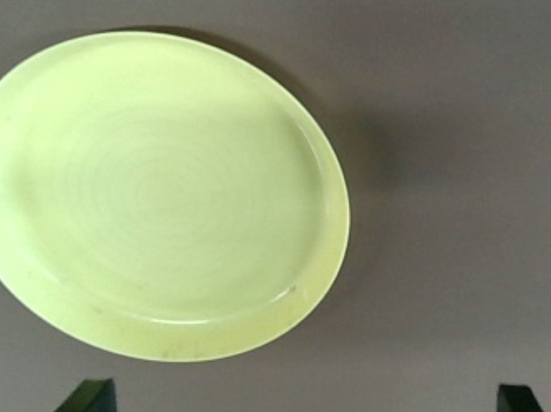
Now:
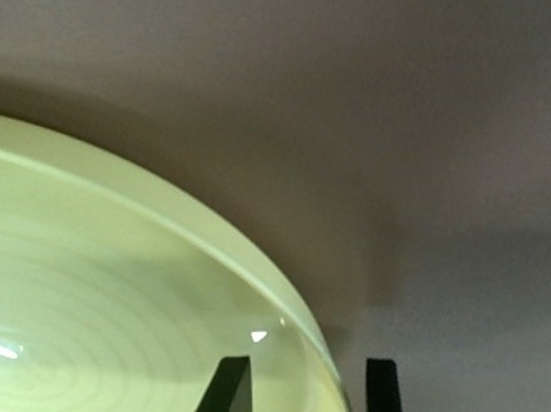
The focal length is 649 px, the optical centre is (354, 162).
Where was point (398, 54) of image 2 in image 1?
[375, 28]
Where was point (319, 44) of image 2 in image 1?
[344, 22]
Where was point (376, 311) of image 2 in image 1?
[360, 165]
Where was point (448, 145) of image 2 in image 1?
[395, 71]
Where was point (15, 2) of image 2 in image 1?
out of view
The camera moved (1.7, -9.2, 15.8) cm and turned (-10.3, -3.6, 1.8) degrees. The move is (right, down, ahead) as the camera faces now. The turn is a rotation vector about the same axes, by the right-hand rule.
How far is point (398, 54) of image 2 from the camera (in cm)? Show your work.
Same point in image 1: (375, 28)
Lens distortion: small
Corrected for the turn = (375, 28) rotated by (10.3, 3.6, -1.8) degrees = (412, -102)
Parallax in y = -102 - 54 = -156 px
Pixels from centre = -102 - 162 = -264 px
Depth = (focal length * move down - pixels from centre * move ahead) / parallax = (649 * (-9.2) - (-264) * 15.8) / (-156) = (-5970.8 - (-4171.2)) / (-156) = -1799.6 / (-156) = 11.5 cm
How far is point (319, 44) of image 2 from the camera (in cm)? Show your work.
Same point in image 1: (344, 22)
Lens distortion: small
Corrected for the turn = (344, 22) rotated by (10.3, 3.6, -1.8) degrees = (379, -107)
Parallax in y = -107 - 44 = -151 px
Pixels from centre = -107 - 162 = -269 px
Depth = (focal length * move down - pixels from centre * move ahead) / parallax = (649 * (-9.2) - (-269) * 15.8) / (-151) = (-5970.8 - (-4250.2)) / (-151) = -1720.6 / (-151) = 11.4 cm
